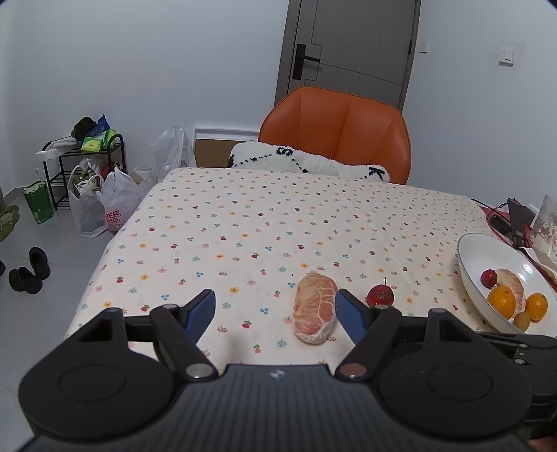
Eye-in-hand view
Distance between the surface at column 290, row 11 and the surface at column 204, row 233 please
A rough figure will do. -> approximately 157 cm
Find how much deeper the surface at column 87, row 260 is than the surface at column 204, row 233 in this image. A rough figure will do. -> approximately 89 cm
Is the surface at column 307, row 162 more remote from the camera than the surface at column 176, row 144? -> no
